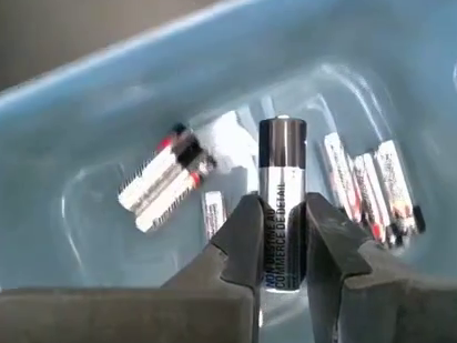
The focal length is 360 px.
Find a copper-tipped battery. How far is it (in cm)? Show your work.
Pixel: (153, 215)
Edge pixels: (139, 229), (211, 157)
Size in the image = √((211 - 139)² + (229 - 157)²) = 102 px
True size ≈ 5.2 cm
Depth = focal length × true size / size in the image = 360 × 5.2 / 102 = 18.4 cm
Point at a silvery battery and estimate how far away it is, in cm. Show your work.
Pixel: (387, 160)
Edge pixels: (382, 143), (410, 235)
Size in the image = √((410 - 382)² + (235 - 143)²) = 96 px
True size ≈ 5.1 cm
Depth = focal length × true size / size in the image = 360 × 5.1 / 96 = 19.1 cm
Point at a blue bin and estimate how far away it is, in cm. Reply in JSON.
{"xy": [347, 39], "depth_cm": 18.4}
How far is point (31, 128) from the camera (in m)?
0.129
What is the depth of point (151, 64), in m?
0.124
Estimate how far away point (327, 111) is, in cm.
19.7
